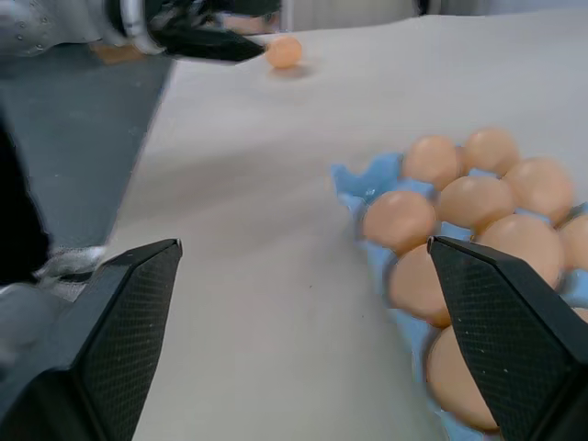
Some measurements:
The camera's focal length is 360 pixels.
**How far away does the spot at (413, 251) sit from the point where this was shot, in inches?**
Somewhere near 7.1 inches.

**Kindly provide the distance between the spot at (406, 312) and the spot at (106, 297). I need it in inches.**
It's about 5.4 inches.

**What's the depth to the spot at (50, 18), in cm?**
Maybe 26.5 centimeters.

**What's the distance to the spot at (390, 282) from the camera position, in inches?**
The spot at (390, 282) sits about 7.2 inches away.

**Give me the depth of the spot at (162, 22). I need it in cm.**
About 25.5 centimeters.

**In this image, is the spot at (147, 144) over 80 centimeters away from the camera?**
No

